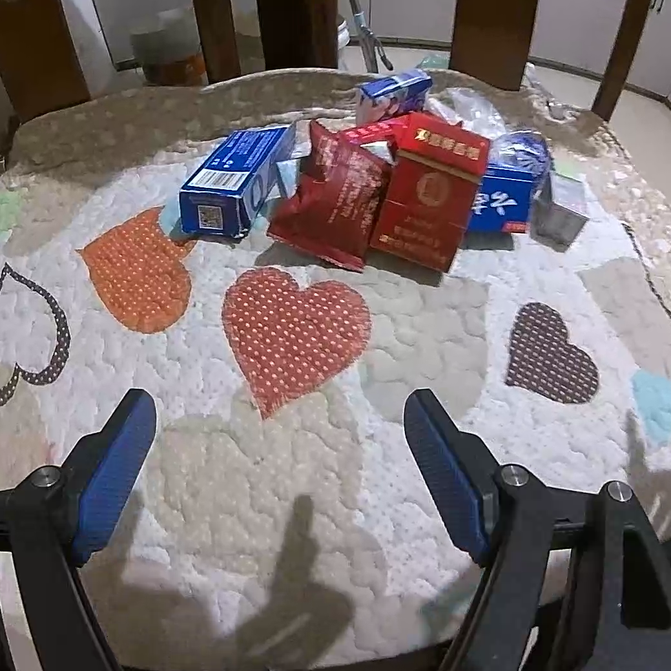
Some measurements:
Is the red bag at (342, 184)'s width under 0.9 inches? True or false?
False.
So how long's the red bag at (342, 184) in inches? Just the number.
3.0
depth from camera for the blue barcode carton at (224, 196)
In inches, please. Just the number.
10.1
